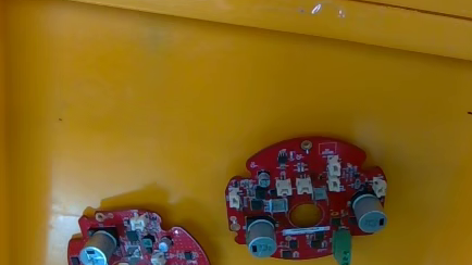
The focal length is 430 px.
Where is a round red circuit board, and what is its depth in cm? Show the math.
Pixel: (276, 181)
Endpoints: (227, 207), (385, 188)
Size in pixels = sqrt((385 - 227)**2 + (207 - 188)**2) = 159 px
Actual size ~ 9.0 cm
Depth = focal length * actual size / size in pixels = 430 * 9.0 / 159 = 24.3 cm
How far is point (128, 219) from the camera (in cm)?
24.8
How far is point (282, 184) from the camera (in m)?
0.24
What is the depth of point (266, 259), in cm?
27.0
